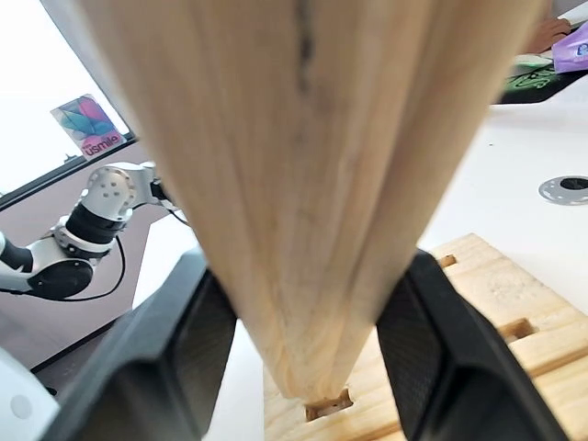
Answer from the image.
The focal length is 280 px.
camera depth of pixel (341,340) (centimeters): 8.8
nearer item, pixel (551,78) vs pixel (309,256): pixel (309,256)
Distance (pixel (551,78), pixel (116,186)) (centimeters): 84.3
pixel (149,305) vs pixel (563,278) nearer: pixel (149,305)
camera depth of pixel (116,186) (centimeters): 39.6
